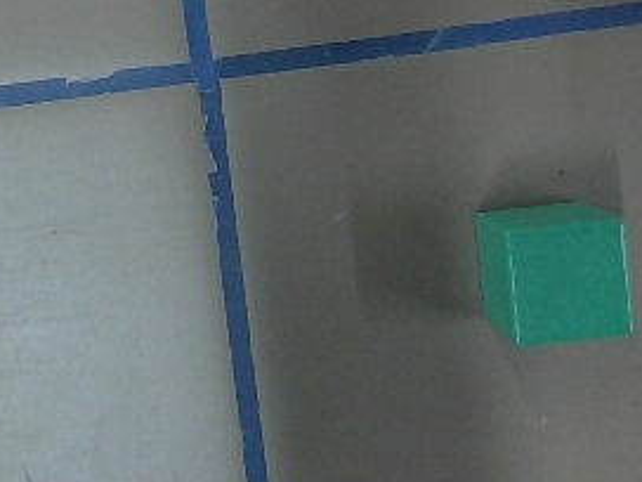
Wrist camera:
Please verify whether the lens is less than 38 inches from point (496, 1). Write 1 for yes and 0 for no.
1
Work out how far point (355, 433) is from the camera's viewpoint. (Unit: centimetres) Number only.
52.8
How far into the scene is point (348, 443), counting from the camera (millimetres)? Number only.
528
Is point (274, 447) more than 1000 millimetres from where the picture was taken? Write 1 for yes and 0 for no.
0
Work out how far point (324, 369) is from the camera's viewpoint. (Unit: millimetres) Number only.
521
